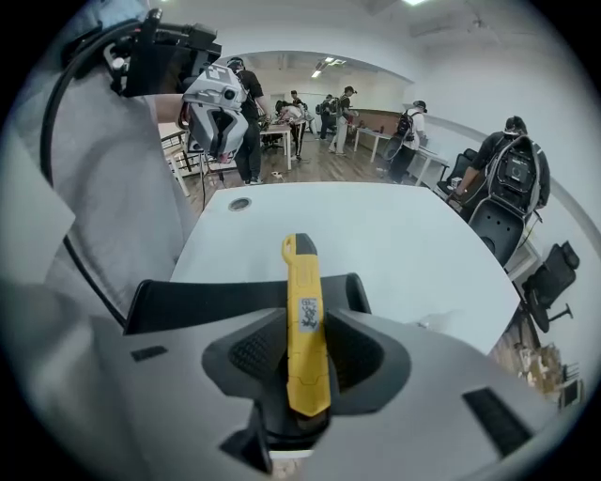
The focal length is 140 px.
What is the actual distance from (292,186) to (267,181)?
188.8cm

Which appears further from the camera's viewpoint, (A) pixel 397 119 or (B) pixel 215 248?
(A) pixel 397 119

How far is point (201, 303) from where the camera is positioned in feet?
0.38

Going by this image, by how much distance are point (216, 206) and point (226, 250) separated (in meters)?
0.18

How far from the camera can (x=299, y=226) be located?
0.31 meters

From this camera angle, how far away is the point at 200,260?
237 millimetres

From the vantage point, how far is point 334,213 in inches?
13.50

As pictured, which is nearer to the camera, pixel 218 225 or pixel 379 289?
pixel 379 289

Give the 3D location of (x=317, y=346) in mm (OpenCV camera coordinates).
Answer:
(10, 78, 88)

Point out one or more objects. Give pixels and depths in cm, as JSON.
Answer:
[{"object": "utility knife", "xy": [301, 273], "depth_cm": 11.1}]

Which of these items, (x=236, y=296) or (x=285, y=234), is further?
(x=285, y=234)

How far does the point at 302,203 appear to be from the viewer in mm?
366

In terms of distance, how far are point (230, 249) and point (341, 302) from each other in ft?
0.75

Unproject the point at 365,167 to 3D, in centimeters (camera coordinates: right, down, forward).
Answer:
(129.8, -149.2, 266.6)

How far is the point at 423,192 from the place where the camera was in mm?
482

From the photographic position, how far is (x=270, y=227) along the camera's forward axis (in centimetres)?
30.2

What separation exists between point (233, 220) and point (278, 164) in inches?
106.37

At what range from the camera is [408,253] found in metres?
0.27
